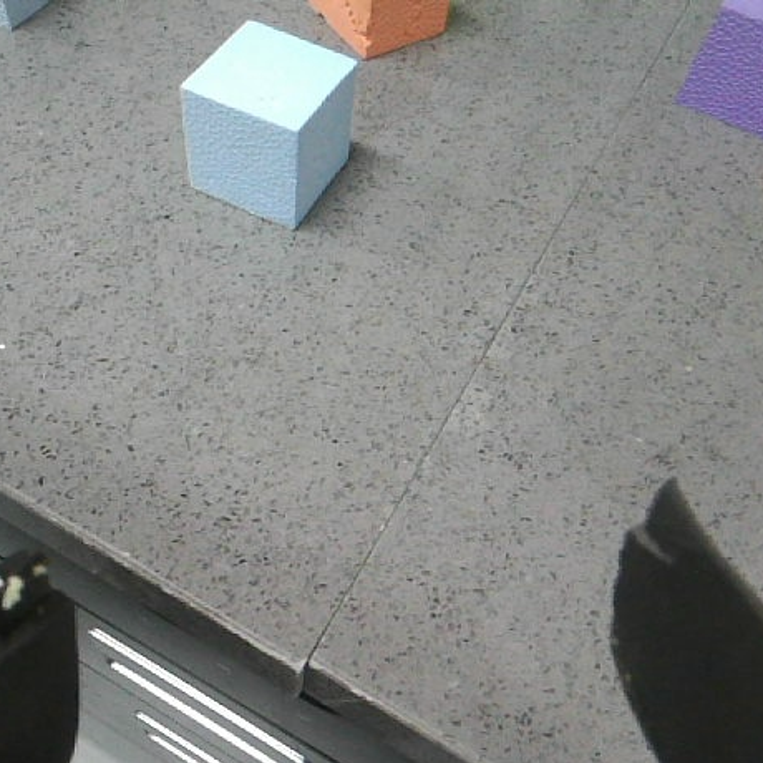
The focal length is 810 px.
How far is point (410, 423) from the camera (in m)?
0.339
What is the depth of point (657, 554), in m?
0.103
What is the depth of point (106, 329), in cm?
35.6
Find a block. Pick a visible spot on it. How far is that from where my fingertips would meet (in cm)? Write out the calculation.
Where the fingertips would meet: at (342, 602), depth ≈ 11.7 cm
Block: at (269, 100), depth ≈ 35.8 cm
Ahead = object depth - fingertip depth = 35.8 - 11.7 = 24.1 cm
Right of the fingertips ≈ -2.6 cm
Down from the fingertips ≈ -15.4 cm
Straight-line distance = √(ahead² + right² + down²) = √(24.1² + (-2.6)² + (-15.4)²) = 28.7 cm
